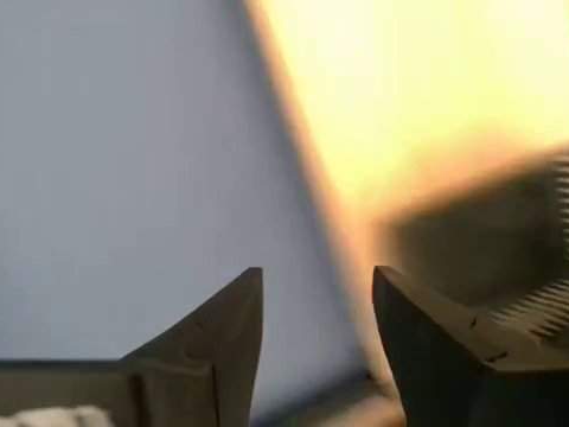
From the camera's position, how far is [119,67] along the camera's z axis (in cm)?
22.6

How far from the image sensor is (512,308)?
0.235m

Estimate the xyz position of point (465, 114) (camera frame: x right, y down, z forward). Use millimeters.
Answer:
(104, -57, 223)

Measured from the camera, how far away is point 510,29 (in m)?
0.222

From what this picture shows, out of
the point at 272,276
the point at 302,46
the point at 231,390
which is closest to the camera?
the point at 231,390

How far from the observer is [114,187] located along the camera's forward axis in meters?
0.231

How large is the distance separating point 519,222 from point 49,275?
0.287 m

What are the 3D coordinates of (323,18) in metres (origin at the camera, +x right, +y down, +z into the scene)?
(0.020, -0.103, 0.202)

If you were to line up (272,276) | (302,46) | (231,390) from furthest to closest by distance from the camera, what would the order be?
1. (272,276)
2. (302,46)
3. (231,390)

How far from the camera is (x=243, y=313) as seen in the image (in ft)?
0.246

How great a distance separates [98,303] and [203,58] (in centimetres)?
16.4

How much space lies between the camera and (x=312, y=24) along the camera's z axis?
201 millimetres

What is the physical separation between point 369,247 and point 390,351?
131 millimetres

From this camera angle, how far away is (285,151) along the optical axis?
25.0 centimetres

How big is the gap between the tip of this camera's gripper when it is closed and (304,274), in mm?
153

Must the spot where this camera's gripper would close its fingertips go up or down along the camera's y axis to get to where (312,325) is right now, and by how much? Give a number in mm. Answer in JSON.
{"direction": "down", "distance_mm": 58}

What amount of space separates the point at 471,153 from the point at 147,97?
0.195 metres

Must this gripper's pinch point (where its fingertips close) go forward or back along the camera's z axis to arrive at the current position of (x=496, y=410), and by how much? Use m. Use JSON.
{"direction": "back", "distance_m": 0.054}

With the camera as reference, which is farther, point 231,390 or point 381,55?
point 381,55

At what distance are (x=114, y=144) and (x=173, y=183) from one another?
0.041m

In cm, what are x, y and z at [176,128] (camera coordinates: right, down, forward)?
(-6.7, -5.2, 23.5)

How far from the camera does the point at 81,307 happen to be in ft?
0.765

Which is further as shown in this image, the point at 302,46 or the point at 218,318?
the point at 302,46

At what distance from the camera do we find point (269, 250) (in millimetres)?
254

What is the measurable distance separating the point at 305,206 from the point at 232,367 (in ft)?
0.633

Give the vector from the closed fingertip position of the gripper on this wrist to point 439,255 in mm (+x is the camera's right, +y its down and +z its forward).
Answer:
(82, 6, 117)
